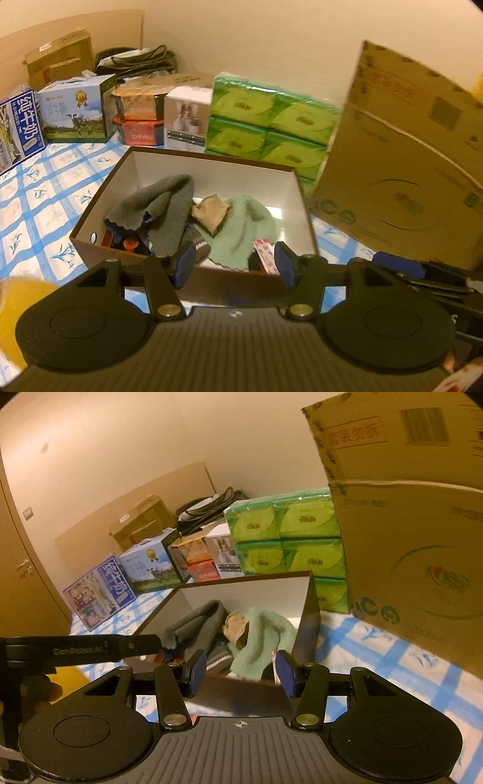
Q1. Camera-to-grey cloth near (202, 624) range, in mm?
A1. ~480 mm

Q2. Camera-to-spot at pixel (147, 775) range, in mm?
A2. ~35 mm

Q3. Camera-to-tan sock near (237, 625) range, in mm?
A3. ~440 mm

